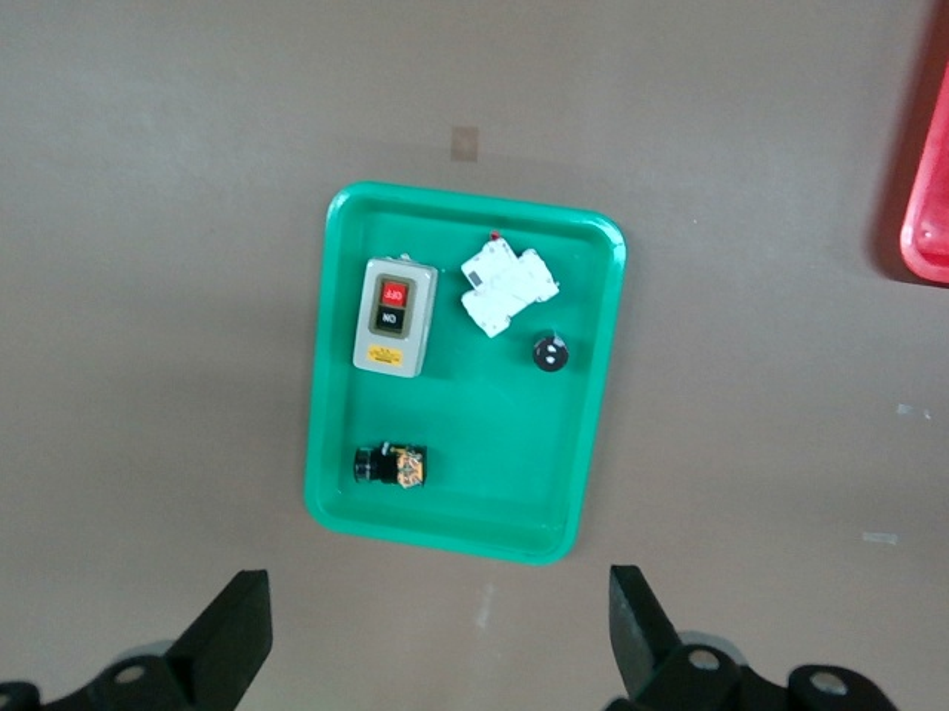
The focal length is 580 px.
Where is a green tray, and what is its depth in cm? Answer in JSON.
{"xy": [506, 428], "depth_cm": 55.5}
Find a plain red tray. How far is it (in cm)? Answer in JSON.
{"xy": [924, 240], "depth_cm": 48.1}
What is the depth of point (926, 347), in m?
0.507
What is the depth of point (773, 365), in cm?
52.2
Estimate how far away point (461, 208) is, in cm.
50.5
